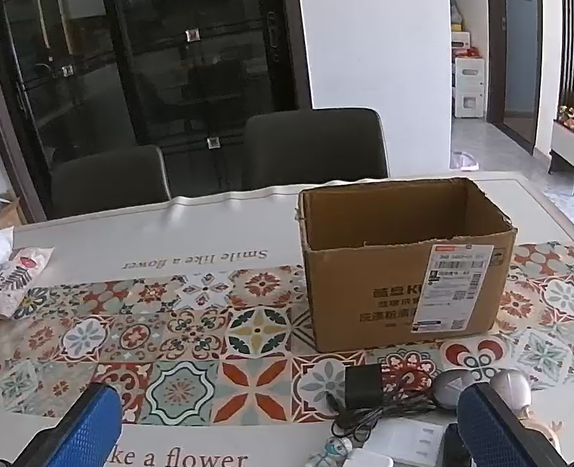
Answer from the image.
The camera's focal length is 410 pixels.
If I drew a straight line from the spot at pixel (93, 34) to the spot at pixel (219, 117), how long would it be in cm? Round it.

74 cm

What is the depth value of the spot at pixel (253, 412) in cm? Round it.

42 cm

Estimate the distance that separates the spot at pixel (253, 412) and the spot at pixel (97, 450). In cm, please. Round it.

36 cm

Length of the straight line joining the spot at pixel (387, 289) and the spot at pixel (331, 212) in cm? Round it.

15 cm

whats closer to the camera the spot at pixel (219, 117) or the spot at pixel (331, 212)

The spot at pixel (331, 212)

How far off is the spot at pixel (174, 38) from whoever took this picture in cm? Round it.

158 cm

From the camera, how far is the spot at pixel (387, 289) in cm? Round it.

43 cm

Compared with the spot at pixel (93, 34), is the spot at pixel (97, 450) farther from the camera?

No

